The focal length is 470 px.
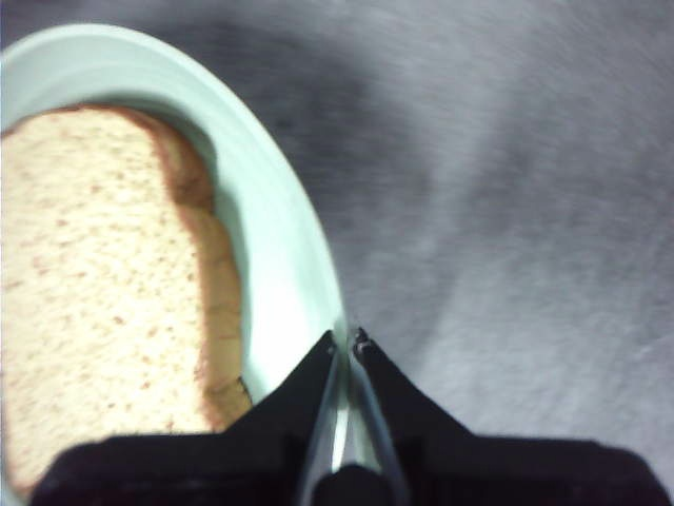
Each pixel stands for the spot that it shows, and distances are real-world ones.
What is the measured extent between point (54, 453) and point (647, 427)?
0.204m

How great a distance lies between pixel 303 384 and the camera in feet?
0.320

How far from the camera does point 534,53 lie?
15.7cm

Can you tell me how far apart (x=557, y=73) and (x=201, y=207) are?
12.5 cm

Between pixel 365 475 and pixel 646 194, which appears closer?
pixel 365 475

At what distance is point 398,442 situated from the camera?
0.244ft

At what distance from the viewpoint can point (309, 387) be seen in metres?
0.096

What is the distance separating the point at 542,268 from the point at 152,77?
143 mm

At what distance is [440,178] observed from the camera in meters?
0.168

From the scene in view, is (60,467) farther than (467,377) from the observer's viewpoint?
No

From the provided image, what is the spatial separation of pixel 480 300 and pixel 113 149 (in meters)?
0.131

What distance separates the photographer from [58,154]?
153mm

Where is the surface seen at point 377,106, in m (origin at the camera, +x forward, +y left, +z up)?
(0.173, -0.012, 0.052)

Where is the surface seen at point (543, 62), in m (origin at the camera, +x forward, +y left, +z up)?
(0.156, -0.065, 0.062)

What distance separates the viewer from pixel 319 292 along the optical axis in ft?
0.479

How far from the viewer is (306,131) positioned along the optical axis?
176mm

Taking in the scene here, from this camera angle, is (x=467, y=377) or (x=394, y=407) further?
(x=467, y=377)
